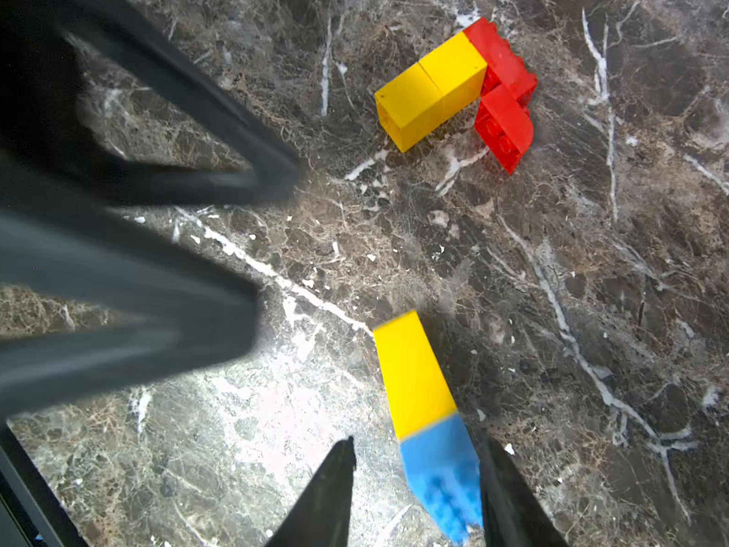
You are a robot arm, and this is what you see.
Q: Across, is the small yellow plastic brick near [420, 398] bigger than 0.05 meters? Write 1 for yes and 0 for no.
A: 0
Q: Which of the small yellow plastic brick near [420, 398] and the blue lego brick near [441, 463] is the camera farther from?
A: The small yellow plastic brick
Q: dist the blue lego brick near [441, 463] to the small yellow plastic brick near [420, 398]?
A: Around 0.031 meters
